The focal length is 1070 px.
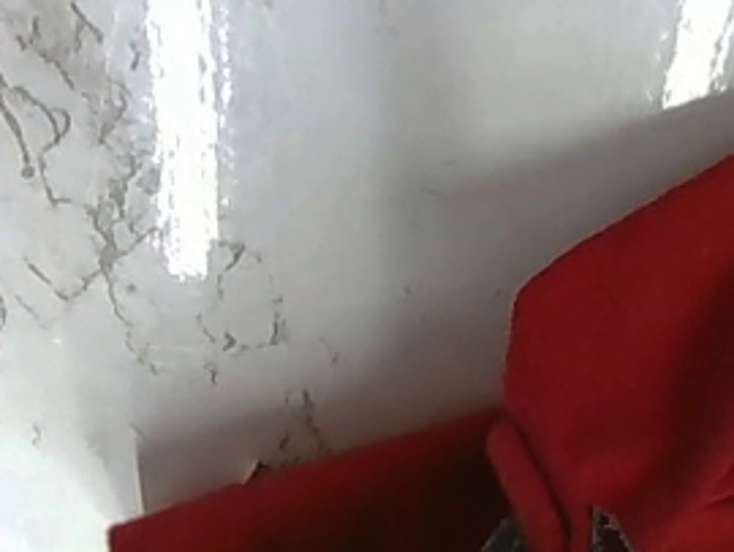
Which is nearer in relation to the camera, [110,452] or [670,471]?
[670,471]

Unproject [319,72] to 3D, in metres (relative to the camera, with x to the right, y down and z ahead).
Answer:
(-0.006, -0.029, 0.159)

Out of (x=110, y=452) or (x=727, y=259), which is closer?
(x=727, y=259)

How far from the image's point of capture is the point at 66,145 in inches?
6.54

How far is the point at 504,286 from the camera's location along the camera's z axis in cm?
17.7

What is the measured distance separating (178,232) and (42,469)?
2.21 inches

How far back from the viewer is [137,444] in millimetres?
196

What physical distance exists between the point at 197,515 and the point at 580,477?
6.4cm

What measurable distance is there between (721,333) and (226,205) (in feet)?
0.265

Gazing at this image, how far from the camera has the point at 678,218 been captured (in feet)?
0.539

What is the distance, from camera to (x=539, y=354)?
6.78 inches

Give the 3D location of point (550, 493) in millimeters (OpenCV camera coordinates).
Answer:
(28, 33, 160)

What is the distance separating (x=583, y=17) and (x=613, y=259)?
38 millimetres

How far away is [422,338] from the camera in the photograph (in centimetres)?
18.3

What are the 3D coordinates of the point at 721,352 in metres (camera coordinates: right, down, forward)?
(0.058, 0.012, 0.169)

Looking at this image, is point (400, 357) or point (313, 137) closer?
point (313, 137)

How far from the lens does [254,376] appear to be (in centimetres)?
18.7

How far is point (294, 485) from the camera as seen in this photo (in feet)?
0.604

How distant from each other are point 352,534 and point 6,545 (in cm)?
7.0

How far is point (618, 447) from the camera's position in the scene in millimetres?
173

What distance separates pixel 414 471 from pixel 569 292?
42 millimetres
